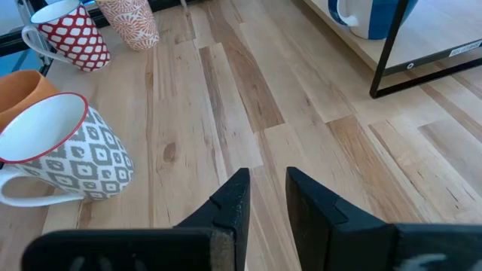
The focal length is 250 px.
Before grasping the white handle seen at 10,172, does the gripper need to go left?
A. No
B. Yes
B
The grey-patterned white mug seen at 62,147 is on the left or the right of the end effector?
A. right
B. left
B
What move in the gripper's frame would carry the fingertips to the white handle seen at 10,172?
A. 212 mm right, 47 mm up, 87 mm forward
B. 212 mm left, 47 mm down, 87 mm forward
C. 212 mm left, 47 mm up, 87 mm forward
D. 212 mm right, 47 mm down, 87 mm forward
B
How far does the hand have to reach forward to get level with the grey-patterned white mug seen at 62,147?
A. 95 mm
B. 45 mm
A
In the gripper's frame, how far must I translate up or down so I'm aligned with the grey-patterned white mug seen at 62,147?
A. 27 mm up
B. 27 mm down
B
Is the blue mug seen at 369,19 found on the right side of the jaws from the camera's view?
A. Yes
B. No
A
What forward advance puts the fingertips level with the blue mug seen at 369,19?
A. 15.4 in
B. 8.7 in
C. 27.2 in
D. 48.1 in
B
